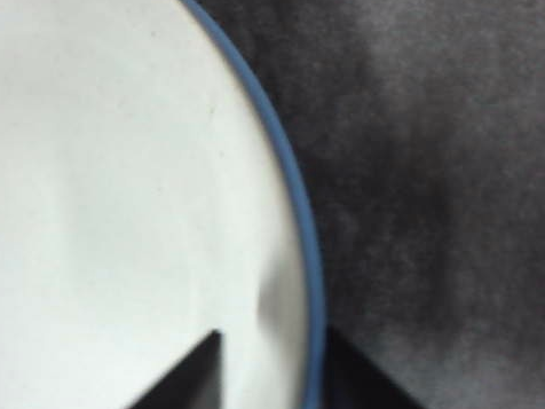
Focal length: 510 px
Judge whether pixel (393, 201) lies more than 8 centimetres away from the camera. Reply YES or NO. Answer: YES.
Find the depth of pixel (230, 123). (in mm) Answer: 132
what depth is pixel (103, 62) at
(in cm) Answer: 15.6
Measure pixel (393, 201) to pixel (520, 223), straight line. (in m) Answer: 0.029
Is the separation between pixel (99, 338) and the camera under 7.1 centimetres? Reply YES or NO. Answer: NO.
